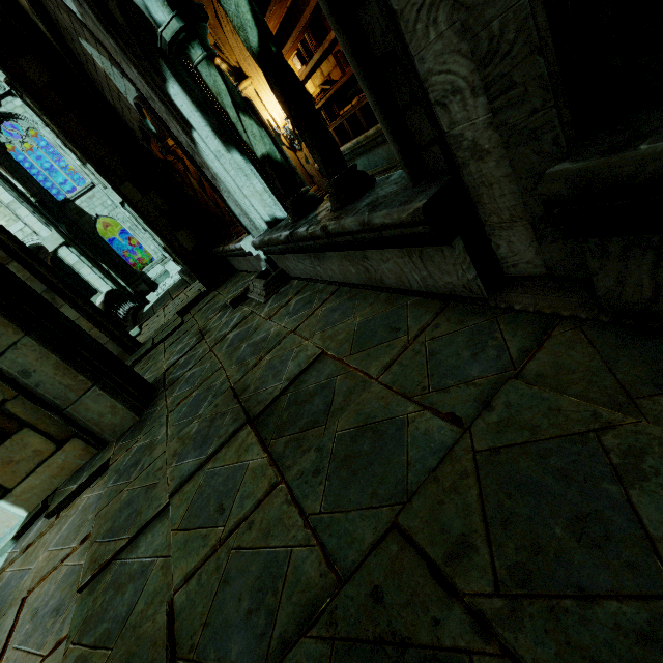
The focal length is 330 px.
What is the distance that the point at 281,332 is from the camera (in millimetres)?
3566

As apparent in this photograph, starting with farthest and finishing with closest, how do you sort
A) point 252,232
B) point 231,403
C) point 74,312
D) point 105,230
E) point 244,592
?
1. point 105,230
2. point 74,312
3. point 252,232
4. point 231,403
5. point 244,592

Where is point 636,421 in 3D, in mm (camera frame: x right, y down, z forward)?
(991, 291, 1077)

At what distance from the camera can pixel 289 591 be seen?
1408 mm

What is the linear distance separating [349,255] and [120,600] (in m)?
2.85

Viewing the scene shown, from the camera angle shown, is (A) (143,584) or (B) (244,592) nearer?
(B) (244,592)

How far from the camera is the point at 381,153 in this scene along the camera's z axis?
6.93m

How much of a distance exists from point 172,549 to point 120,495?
1323 mm

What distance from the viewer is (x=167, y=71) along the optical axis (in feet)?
11.5

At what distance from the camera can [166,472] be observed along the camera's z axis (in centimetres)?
278

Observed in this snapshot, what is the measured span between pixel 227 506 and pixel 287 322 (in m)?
2.08

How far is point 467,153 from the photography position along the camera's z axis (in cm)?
150

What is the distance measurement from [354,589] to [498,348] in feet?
4.16

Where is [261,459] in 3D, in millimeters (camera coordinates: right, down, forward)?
(-454, 831, 2154)

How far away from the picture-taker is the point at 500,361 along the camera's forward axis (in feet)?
5.43

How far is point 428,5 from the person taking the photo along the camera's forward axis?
1196 mm

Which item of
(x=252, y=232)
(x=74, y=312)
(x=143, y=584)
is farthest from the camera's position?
(x=74, y=312)

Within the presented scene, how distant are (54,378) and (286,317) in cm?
273

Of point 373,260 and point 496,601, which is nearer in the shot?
point 496,601

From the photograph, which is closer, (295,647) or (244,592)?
(295,647)

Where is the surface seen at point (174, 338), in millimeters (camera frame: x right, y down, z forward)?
(-3260, 140, 6887)

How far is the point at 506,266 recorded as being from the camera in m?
1.81

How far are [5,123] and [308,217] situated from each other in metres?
33.4
